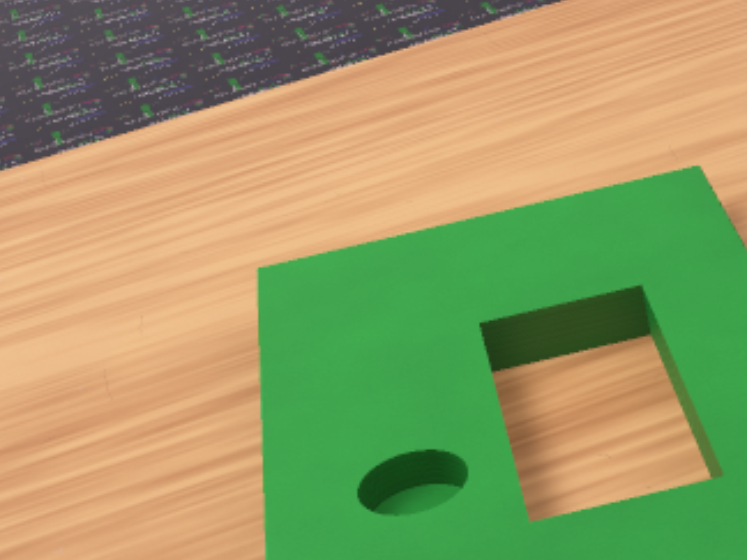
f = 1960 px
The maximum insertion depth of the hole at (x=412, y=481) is 0.8 centimetres.
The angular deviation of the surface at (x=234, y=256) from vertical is 90 deg.
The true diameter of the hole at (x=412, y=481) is 2.3 centimetres.
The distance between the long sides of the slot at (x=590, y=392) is 3.8 centimetres.
